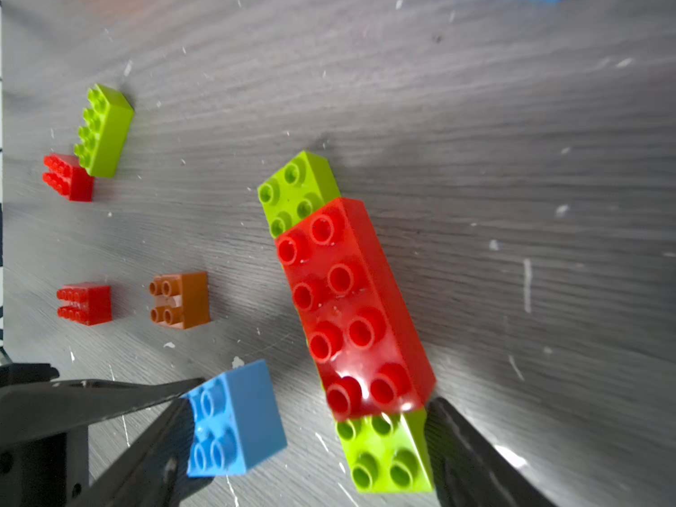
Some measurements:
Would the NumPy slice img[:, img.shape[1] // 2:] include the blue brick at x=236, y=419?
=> no
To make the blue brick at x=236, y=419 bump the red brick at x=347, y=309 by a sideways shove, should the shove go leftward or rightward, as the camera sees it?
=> rightward
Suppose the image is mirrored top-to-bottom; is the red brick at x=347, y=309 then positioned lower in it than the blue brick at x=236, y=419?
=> yes
